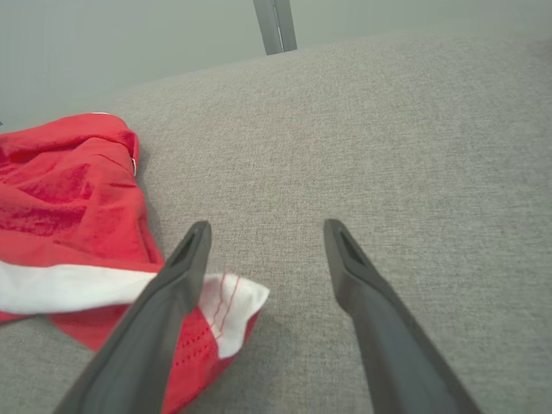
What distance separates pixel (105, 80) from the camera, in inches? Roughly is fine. Approximately 26 inches.
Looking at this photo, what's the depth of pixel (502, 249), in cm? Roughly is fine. Close to 13 centimetres.
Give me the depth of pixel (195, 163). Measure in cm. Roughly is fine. I'd estimate 21 centimetres.
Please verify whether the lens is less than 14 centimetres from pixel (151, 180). no
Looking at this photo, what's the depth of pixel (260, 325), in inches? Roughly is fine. The camera is 5 inches from pixel (260, 325).
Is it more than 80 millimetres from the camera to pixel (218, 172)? yes
